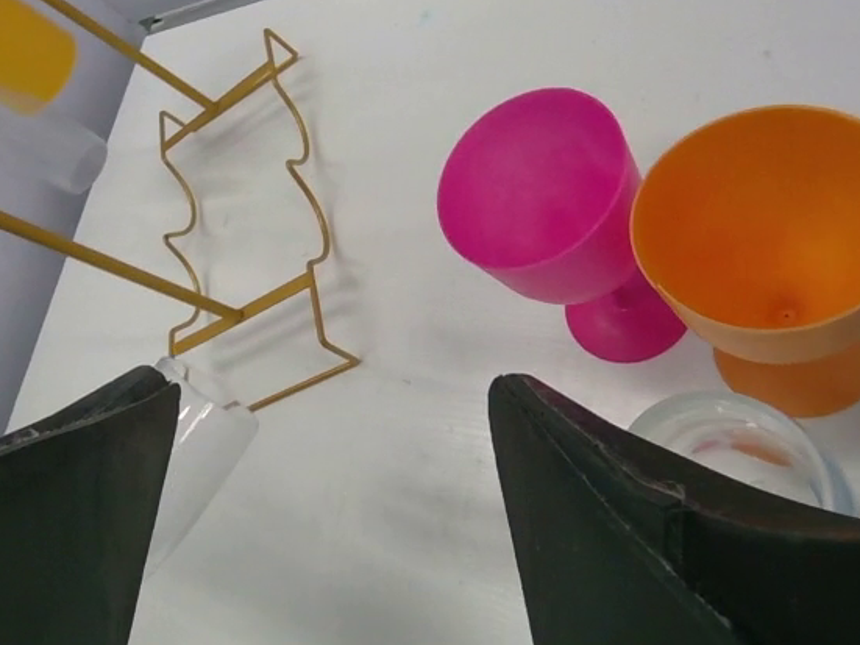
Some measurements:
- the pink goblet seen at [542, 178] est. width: 7 cm.
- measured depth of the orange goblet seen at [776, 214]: 27 cm.
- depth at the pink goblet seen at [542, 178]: 33 cm.
